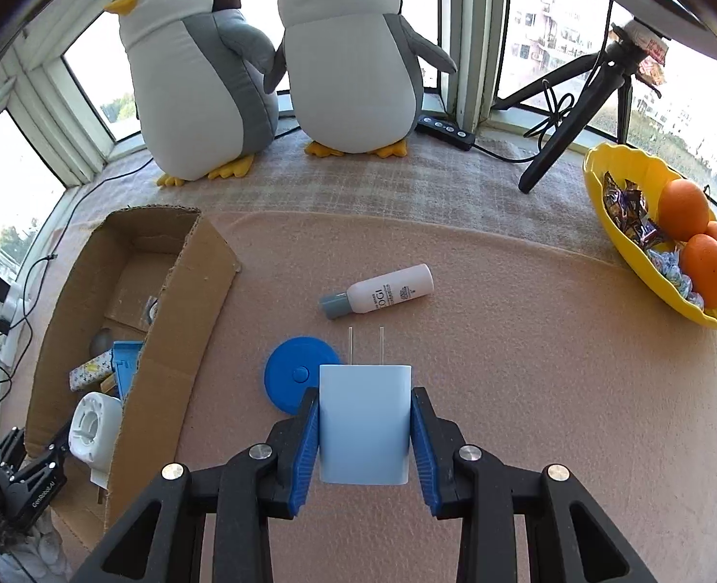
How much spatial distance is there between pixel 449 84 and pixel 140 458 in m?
0.42

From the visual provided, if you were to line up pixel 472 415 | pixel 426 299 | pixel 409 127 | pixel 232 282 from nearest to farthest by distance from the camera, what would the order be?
pixel 472 415 < pixel 426 299 < pixel 232 282 < pixel 409 127

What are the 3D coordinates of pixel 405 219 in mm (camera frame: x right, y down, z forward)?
(38, -59, 238)

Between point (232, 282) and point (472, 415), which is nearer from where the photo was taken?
point (472, 415)

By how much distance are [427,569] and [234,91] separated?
415mm

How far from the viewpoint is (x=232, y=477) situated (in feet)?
0.20

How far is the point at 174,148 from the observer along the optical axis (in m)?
0.26

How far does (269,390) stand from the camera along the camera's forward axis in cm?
16.9

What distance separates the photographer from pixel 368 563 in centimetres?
12.2

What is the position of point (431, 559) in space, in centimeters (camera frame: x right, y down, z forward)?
(4.3, 15.6, 11.9)

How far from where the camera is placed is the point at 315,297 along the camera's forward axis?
210mm

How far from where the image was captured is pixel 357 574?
0.389 ft

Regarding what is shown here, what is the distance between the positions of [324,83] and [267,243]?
0.15 metres

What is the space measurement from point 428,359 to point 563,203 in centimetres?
20.7

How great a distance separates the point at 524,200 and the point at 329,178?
182 millimetres

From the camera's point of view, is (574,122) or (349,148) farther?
(349,148)

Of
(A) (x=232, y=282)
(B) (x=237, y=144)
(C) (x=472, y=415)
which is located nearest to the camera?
(C) (x=472, y=415)

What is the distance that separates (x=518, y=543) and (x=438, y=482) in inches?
5.58

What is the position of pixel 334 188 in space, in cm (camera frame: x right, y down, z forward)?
(-2.2, -9.5, 26.4)

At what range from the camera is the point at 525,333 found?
178mm

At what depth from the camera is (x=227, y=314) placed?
0.21m

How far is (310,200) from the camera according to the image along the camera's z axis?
261mm

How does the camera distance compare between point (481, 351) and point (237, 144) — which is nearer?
point (481, 351)
